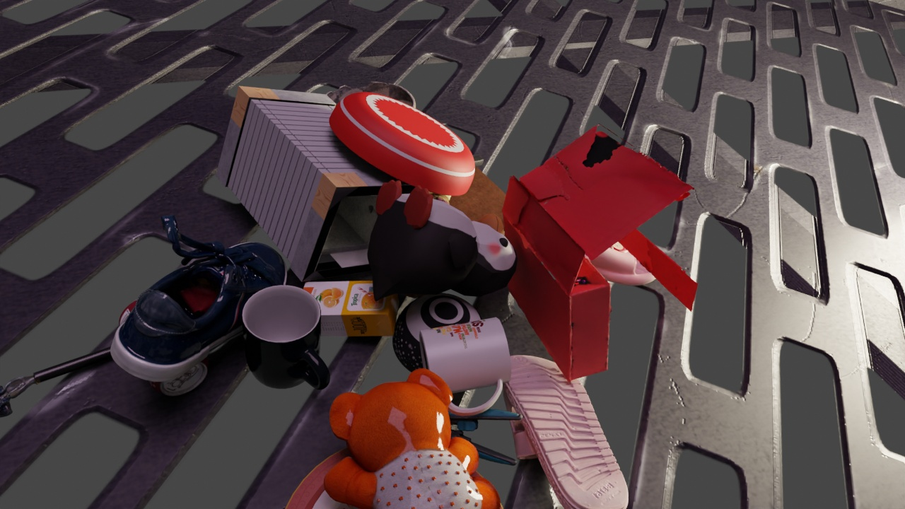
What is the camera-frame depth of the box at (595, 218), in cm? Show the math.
Edges: (593, 127), (591, 375)
Actual span across the line of sight ≈ 29.5 cm
Span in pixels = sqrt((593 - 591)^2 + (375 - 127)^2) = 248 px
Focal length ≈ 650 px
Depth = focal length * actual span / span in pixels = 650 * 29.5 / 248 = 77.3 cm
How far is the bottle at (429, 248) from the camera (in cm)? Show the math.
Edges: (423, 188), (427, 294)
Actual span across the line of sight ≈ 14.6 cm
Span in pixels = sqrt((427 - 423)^2 + (294 - 188)^2) = 106 px
Depth = focal length * actual span / span in pixels = 650 * 14.6 / 106 = 89.5 cm
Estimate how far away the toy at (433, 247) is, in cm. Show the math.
Edges: (367, 255), (516, 256)
Actual span across the line of sight ≈ 18.2 cm
Span in pixels = sqrt((516 - 367)^2 + (256 - 255)^2) = 149 px
Depth = focal length * actual span / span in pixels = 650 * 18.2 / 149 = 79.4 cm
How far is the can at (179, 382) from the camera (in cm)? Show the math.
Edges: (119, 316), (197, 387)
Actual span across the line of sight ≈ 11.9 cm
Span in pixels = sqrt((197 - 119)^2 + (387 - 316)^2) = 105 px
Depth = focal length * actual span / span in pixels = 650 * 11.9 / 105 = 73.7 cm
